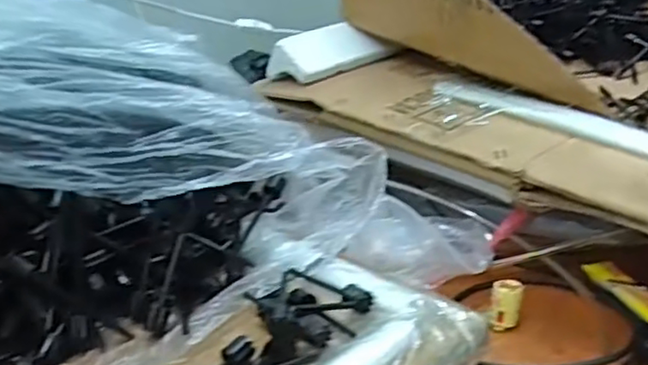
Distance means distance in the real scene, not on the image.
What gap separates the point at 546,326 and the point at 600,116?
233 millimetres

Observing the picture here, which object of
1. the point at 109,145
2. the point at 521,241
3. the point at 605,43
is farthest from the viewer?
the point at 605,43

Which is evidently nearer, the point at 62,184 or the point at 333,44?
the point at 62,184

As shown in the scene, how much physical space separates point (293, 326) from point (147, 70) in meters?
0.229

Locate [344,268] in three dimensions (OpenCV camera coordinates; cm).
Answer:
(1.3, 5.7, 43.1)

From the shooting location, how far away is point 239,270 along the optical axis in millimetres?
443

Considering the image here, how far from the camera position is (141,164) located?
0.410 m

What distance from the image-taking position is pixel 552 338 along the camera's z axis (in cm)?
57.6

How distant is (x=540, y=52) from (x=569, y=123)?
9.5cm

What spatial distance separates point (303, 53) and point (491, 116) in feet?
0.924

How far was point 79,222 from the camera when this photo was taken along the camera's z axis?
41.7cm

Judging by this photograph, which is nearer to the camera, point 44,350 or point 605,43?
point 44,350

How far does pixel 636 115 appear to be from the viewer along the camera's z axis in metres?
0.678

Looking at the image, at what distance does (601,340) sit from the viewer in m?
0.560

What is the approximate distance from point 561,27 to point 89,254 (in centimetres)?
62.2

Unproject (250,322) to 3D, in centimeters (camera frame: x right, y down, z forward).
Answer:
(-4.6, 8.7, 40.8)

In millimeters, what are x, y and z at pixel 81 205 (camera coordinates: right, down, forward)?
(-158, 15, 427)

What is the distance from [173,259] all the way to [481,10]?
48.8 centimetres

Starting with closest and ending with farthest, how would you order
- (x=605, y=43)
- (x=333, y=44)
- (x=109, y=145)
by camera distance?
(x=109, y=145) < (x=605, y=43) < (x=333, y=44)

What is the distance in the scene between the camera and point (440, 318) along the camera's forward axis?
0.389 meters

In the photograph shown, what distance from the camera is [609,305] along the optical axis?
0.596m

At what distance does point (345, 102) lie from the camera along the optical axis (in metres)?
0.788

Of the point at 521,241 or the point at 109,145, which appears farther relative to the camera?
the point at 521,241
